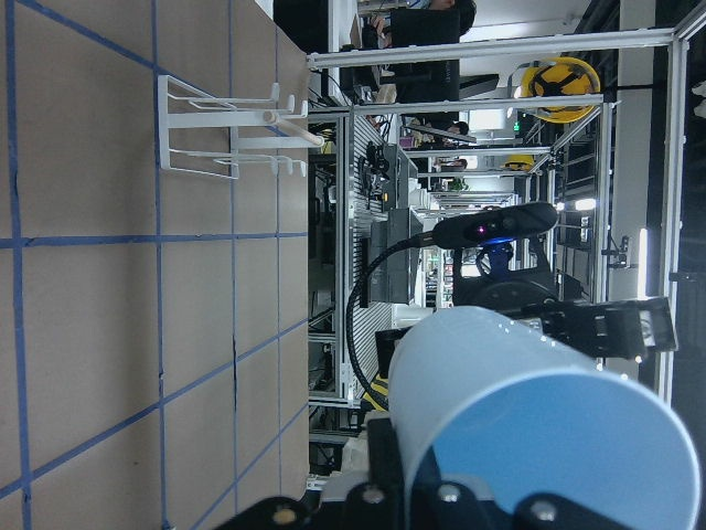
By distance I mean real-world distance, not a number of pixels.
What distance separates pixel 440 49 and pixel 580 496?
136.7cm

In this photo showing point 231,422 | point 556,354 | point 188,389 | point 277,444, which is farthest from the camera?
point 277,444

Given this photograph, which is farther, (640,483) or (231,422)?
(231,422)

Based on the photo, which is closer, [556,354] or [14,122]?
[556,354]

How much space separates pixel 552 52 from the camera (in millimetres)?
1388

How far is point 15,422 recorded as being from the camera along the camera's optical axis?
1.634ft

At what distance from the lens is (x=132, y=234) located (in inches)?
26.63

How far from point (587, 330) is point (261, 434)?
95.6cm

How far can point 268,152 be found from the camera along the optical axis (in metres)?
1.098

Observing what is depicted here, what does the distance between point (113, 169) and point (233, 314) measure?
400 millimetres

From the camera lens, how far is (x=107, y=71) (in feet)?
2.053

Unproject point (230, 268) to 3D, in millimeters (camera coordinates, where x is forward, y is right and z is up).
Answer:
(956, -244, -8)

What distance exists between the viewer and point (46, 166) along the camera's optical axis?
0.536 meters

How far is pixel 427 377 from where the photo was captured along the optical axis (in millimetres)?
160

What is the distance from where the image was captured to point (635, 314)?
0.273 meters

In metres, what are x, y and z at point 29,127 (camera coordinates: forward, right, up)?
(0.514, -0.333, 0.137)

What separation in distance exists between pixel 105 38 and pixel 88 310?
1.077ft

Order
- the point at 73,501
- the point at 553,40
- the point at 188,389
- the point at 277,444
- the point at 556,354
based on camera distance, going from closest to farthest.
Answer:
the point at 556,354
the point at 73,501
the point at 188,389
the point at 277,444
the point at 553,40

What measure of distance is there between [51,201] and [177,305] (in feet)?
0.905

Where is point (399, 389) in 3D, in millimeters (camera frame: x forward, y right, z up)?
(175, 13, -42)

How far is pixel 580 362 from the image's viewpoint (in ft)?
0.461

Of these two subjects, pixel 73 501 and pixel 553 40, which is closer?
pixel 73 501

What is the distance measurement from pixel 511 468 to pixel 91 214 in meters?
0.564
